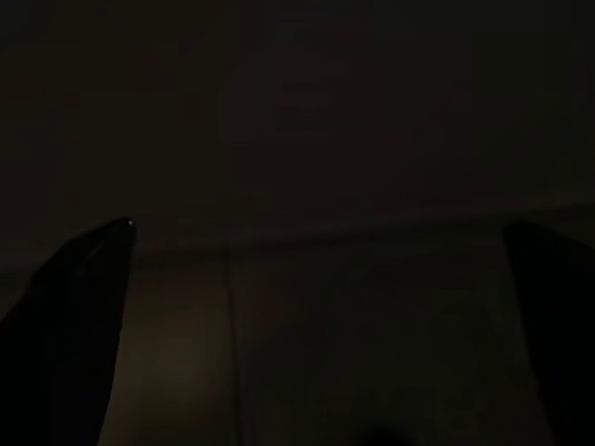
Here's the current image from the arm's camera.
[request] How far into the scene is point (255, 386), counting from the camera?
[reply] 652 millimetres.
[request] Length of the straight line joining point (152, 382) and point (151, 342)?
[reply] 41 millimetres.
[request] How far is point (92, 252) from where the picture was taken?
[reply] 90 millimetres.
[request] Tell me how far into the scene point (151, 342) sits, measured from the camera.
[reply] 660 millimetres.
[request] Is point (414, 393) out past 1000 millimetres from the camera? Answer yes or no.
[reply] No.
[request] Tell me the distance from the viewpoint to point (152, 382).
[reply] 654 millimetres.
